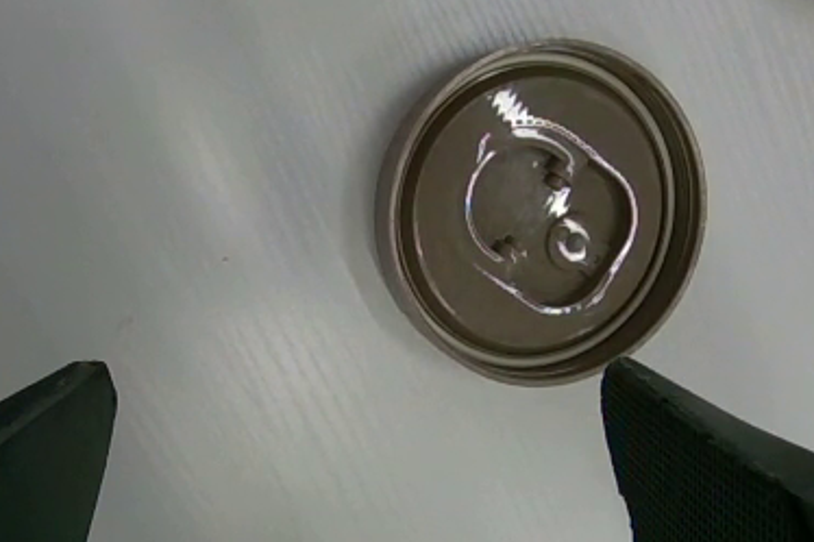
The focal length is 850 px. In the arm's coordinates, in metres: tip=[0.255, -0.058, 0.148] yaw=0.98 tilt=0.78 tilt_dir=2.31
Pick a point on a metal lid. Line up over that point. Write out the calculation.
Metal lid: at (543, 186)
Spot straight below the gripper: (260, 285)
Gap right in the image ≈ 0.097 m
Gap up in the image ≈ 0.031 m
Image right, in the arm's axes = (cos(yaw), sin(yaw)) = (cos(0.98), sin(0.98)) = (0.557, 0.830)
Image up, in the arm's axes = (-sin(yaw), cos(yaw)) = (-0.830, 0.557)
Move = gap right * image right + gap up * image up = 0.097 * (0.557, 0.830) + 0.031 * (-0.830, 0.557) = (0.028, 0.098) m
Goal = tip + move = (0.255, -0.058) + (0.028, 0.098) = (0.283, 0.040) m
Distance to move = sqrt(0.028^2 + 0.098^2) = 0.102 m
Lined up already (within 0.02 m)? 0.102 >= 0.02, so no
